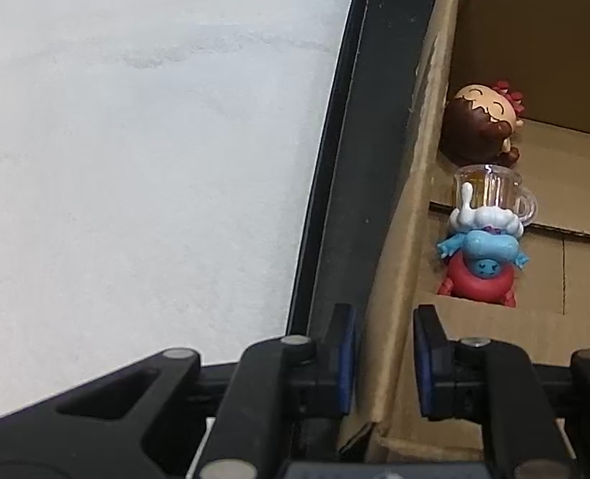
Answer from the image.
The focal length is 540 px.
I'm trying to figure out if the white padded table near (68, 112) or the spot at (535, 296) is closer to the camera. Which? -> spot at (535, 296)
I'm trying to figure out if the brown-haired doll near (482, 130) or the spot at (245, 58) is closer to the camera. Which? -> brown-haired doll near (482, 130)
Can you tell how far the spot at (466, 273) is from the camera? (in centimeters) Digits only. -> 21.0
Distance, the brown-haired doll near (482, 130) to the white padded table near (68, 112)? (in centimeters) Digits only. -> 23.6
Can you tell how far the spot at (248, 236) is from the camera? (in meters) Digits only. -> 0.248
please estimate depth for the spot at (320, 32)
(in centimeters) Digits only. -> 32.5
